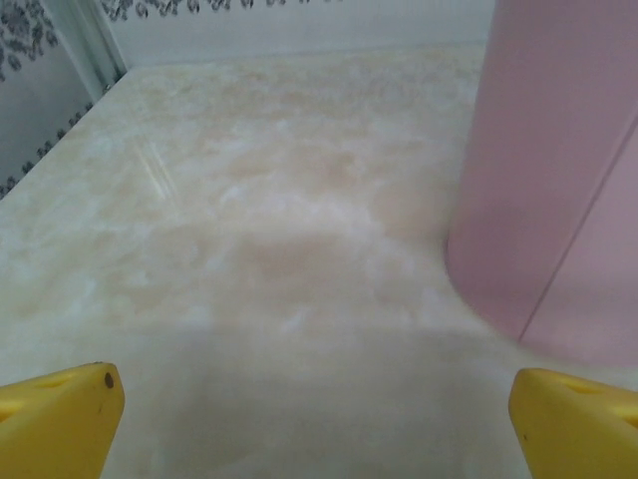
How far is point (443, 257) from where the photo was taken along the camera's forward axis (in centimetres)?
19.6

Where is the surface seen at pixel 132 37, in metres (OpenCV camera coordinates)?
(-0.206, -0.234, 0.442)

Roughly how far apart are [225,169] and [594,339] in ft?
0.742

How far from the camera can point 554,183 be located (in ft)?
0.365

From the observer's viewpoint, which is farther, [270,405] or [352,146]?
[352,146]

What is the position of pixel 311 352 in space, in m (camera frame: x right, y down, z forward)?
(0.000, 0.047, 0.169)

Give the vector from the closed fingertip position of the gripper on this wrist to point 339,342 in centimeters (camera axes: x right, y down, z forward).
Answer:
(1.1, 0.9, 7.7)

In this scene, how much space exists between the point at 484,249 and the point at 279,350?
95 millimetres

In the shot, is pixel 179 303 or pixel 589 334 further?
pixel 179 303

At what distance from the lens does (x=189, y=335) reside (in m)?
0.182

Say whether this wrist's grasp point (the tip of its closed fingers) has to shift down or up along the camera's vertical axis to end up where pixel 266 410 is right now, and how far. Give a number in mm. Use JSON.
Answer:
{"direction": "down", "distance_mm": 32}

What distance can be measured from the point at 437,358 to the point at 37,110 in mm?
439

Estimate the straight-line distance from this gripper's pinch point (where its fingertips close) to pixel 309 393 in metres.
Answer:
0.068

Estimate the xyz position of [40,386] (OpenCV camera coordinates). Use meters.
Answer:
(-0.055, 0.029, 0.078)

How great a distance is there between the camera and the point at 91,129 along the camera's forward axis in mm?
339

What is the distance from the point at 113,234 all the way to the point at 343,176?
147mm

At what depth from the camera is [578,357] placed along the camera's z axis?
0.491 feet

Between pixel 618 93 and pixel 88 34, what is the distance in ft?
1.645

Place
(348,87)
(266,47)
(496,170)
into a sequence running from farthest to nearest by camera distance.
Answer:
(266,47) → (348,87) → (496,170)

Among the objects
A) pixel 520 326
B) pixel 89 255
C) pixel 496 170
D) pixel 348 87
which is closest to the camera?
pixel 496 170

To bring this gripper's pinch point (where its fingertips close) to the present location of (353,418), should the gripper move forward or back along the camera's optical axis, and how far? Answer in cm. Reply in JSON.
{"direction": "forward", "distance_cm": 5.4}

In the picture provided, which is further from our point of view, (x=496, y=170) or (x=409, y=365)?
(x=409, y=365)

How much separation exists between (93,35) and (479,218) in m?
0.470

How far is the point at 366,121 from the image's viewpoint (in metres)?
0.294

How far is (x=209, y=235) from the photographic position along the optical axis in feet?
0.748

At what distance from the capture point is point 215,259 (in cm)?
21.4

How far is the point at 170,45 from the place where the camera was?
0.444 m
